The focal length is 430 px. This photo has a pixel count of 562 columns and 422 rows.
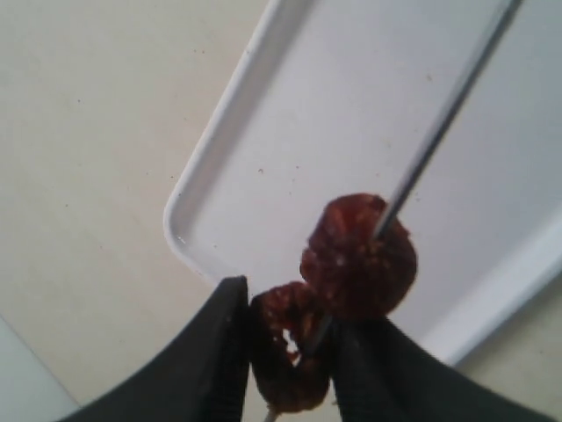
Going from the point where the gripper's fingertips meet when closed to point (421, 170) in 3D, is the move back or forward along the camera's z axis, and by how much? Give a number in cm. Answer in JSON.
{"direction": "forward", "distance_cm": 10.6}

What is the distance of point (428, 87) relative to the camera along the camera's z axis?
0.216m

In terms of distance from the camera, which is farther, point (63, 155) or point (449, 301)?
point (63, 155)

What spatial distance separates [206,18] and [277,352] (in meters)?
0.207

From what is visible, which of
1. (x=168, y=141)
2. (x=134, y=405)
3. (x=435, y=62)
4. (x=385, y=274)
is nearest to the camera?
(x=134, y=405)

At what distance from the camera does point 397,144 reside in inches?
8.99

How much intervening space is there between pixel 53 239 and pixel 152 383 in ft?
1.069

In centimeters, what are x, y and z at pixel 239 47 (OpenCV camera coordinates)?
(-2.3, -8.3, 24.9)

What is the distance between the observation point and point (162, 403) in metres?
0.063

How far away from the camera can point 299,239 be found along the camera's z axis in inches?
10.39

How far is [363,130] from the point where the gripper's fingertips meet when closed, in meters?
0.138

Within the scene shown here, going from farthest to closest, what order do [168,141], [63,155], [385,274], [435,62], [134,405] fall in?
1. [63,155]
2. [168,141]
3. [435,62]
4. [385,274]
5. [134,405]

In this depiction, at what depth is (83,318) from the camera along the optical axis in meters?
0.362

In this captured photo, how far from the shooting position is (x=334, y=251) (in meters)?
0.088

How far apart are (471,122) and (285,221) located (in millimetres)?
116

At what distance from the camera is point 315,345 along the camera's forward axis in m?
0.105

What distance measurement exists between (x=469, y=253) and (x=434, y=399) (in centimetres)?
18.4

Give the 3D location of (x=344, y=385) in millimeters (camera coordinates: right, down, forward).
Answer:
(14, 42, 95)

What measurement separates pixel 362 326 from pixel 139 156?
0.798 feet

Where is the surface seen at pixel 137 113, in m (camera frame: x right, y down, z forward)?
(-0.094, -0.051, 0.288)

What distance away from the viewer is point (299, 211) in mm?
260

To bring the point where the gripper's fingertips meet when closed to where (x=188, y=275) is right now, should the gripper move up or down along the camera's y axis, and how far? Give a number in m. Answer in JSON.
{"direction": "down", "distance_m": 0.028}

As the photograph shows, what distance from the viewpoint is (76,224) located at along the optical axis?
1.105 feet

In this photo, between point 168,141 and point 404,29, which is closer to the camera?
point 404,29

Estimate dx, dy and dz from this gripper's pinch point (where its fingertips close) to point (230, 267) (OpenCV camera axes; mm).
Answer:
(-35, 19, 170)

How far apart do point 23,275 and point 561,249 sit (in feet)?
1.304
